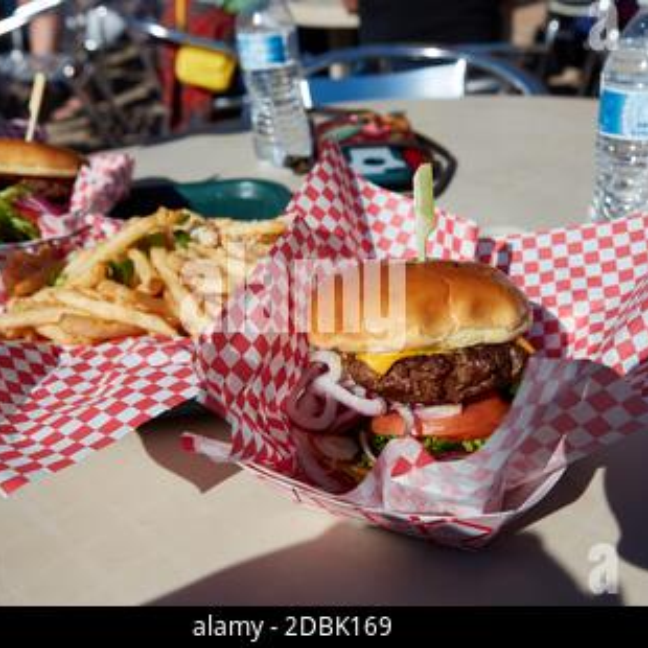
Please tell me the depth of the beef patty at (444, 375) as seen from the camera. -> 52.4cm
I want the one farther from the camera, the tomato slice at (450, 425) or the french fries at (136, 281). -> the french fries
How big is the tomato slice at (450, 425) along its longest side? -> 7.1cm
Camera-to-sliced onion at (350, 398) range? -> 53.6cm
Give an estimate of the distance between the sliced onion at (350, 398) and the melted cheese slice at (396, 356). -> 3.4cm
